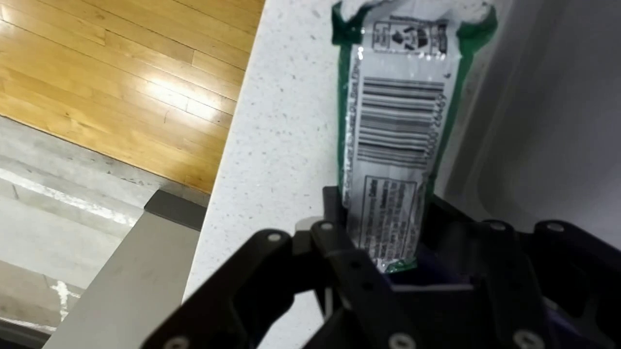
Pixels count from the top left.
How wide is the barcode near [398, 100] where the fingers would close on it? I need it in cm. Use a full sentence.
A gripper closing on the barcode near [398, 100] needs an opening of about 2.5 centimeters.
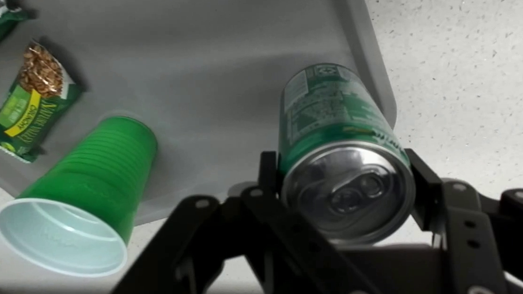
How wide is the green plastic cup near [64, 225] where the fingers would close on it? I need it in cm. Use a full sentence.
A gripper closing on the green plastic cup near [64, 225] needs an opening of about 8.0 centimeters.
